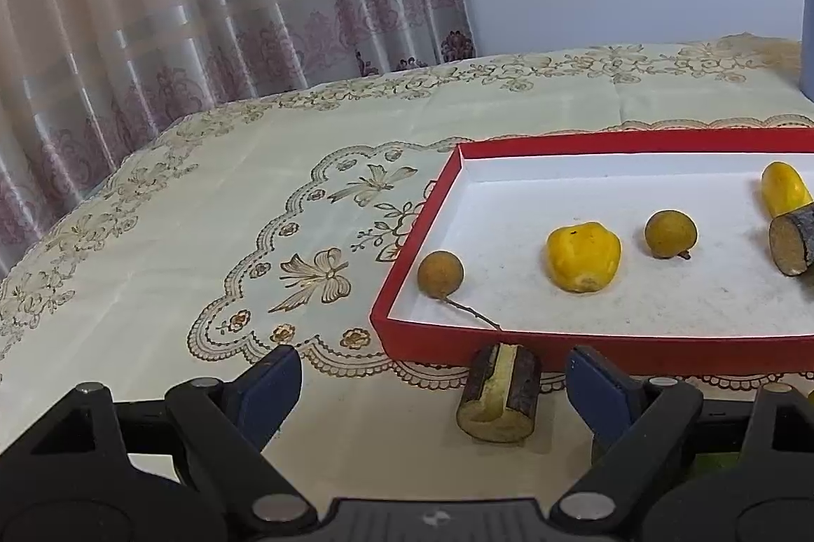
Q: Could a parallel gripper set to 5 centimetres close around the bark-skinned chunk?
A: yes
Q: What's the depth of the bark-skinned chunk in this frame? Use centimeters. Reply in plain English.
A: The bark-skinned chunk has a depth from the camera of 21.0 centimetres.
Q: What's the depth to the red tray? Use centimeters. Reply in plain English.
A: The red tray appears at a camera distance of 21.5 centimetres.
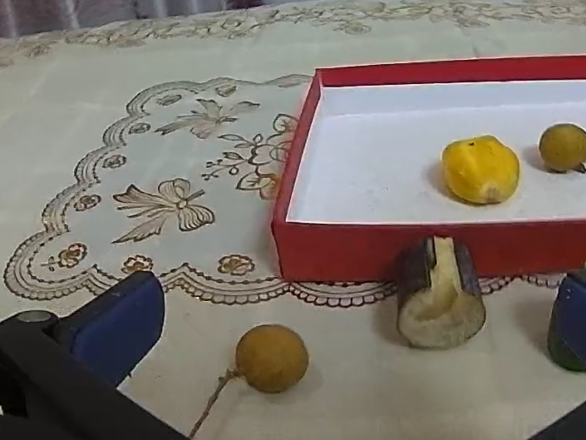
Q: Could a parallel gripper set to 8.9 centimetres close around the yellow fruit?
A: yes
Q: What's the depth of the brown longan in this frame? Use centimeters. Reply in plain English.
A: The brown longan has a depth from the camera of 34.1 centimetres.
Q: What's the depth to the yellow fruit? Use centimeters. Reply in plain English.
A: The yellow fruit appears at a camera distance of 32.0 centimetres.
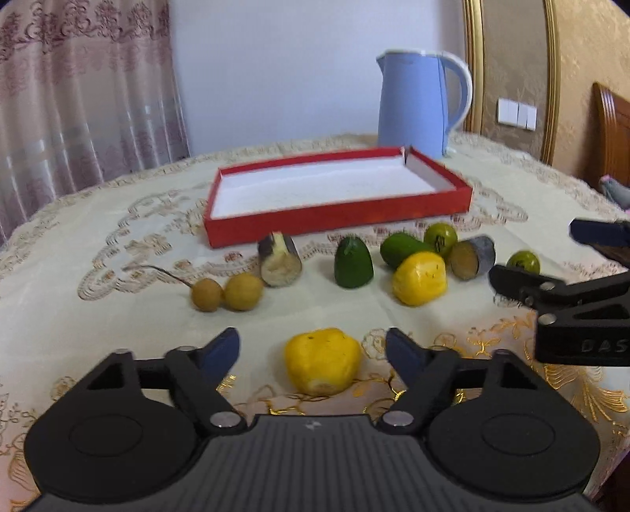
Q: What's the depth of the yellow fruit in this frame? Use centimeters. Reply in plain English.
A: The yellow fruit has a depth from the camera of 15.2 centimetres.
